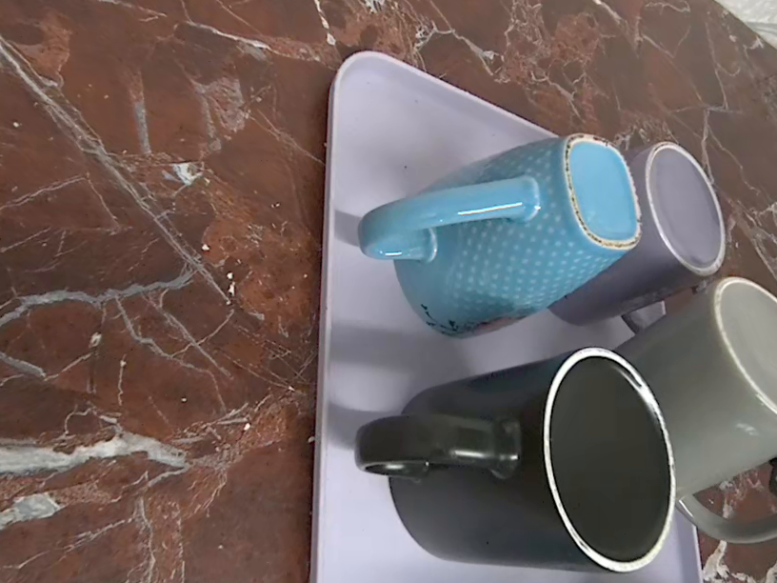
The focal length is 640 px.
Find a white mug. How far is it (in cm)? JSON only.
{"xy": [728, 363], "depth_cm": 28.4}
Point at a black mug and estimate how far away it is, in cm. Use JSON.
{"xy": [526, 462], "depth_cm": 23.2}
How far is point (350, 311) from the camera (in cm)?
31.2
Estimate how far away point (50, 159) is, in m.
0.253
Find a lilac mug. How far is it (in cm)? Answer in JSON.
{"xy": [678, 251], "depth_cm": 34.2}
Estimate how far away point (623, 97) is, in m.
0.526
